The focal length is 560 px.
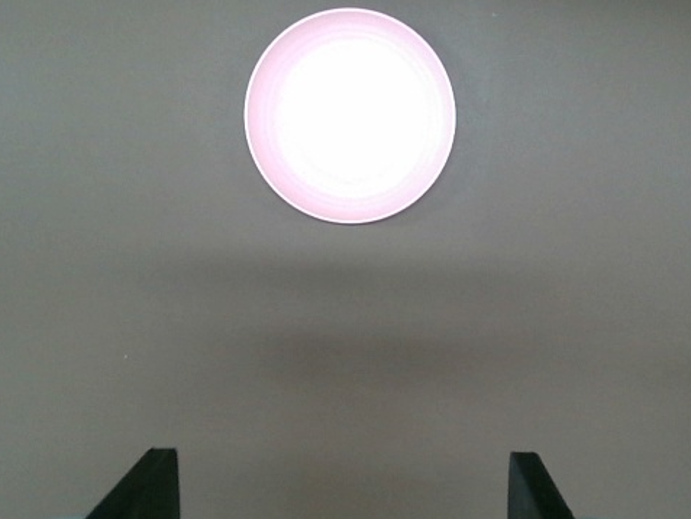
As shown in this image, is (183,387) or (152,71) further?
(183,387)

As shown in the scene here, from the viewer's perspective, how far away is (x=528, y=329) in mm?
573

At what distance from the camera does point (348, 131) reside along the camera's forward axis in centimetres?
54.0

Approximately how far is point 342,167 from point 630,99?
291 millimetres

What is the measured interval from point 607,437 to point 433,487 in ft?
0.640

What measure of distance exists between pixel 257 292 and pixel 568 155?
0.341 m

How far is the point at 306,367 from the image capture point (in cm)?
59.1

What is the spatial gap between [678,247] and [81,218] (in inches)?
23.85

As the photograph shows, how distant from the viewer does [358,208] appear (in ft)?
1.804

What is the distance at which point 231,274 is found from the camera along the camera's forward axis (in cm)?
57.9

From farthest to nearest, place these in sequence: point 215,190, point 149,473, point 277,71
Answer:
1. point 215,190
2. point 277,71
3. point 149,473

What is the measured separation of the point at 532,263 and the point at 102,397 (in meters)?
0.470

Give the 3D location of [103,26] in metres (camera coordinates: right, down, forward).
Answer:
(-0.231, -0.223, 0.545)

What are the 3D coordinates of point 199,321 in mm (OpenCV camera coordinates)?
(-150, 63, 589)

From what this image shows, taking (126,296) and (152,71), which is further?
(126,296)

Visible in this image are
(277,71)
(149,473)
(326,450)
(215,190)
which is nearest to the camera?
(149,473)

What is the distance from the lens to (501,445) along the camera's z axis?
595mm

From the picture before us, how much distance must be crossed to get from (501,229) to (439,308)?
102mm

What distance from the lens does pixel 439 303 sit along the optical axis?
0.573 metres

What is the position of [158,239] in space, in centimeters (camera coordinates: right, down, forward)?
(-18.8, -2.0, 57.7)

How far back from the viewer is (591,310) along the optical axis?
0.567 metres

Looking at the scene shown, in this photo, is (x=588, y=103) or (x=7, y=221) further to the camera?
(x=7, y=221)

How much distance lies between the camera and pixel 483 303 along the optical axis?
57.1cm
